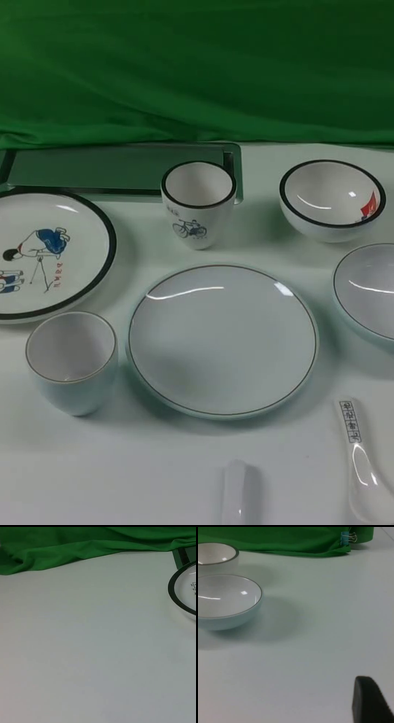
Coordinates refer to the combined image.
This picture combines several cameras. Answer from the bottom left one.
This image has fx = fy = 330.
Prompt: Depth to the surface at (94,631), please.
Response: ~43.9 cm

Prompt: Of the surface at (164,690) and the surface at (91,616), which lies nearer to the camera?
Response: The surface at (164,690)

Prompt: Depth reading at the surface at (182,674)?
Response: ~33.3 cm

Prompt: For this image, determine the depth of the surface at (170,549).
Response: ~60.4 cm

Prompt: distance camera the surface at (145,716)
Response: ~30.0 cm

